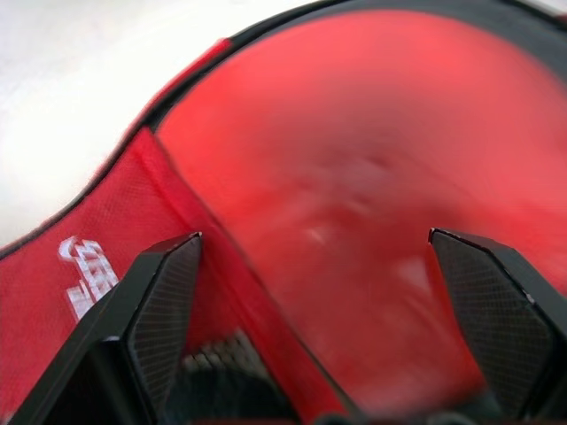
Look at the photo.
### the spot at pixel (275, 259) vs the spot at pixel (148, 340), which is further away
A: the spot at pixel (148, 340)
B: the spot at pixel (275, 259)
B

### the spot at pixel (450, 216) vs the spot at pixel (165, 361), which is further away
A: the spot at pixel (165, 361)
B: the spot at pixel (450, 216)
B

### the spot at pixel (255, 389) vs the spot at pixel (346, 159), which is further away
A: the spot at pixel (346, 159)
B: the spot at pixel (255, 389)
A

### Less than 6.8 cm from the camera: is that where the spot at pixel (221, 285) is?
A: Yes
B: No
B

### How far off is the spot at pixel (450, 216) from the spot at pixel (255, 389)?
A: 7.3 cm
B: 14.8 cm
A

### Estimate how far the spot at pixel (221, 285) lies from the spot at pixel (346, 159) in the physical scene.
A: 2.8 cm
B: 1.4 cm
C: 5.6 cm
C

### The spot at pixel (148, 340) to the spot at pixel (275, 259), how far?
A: 2.1 cm
B: 4.7 cm
B

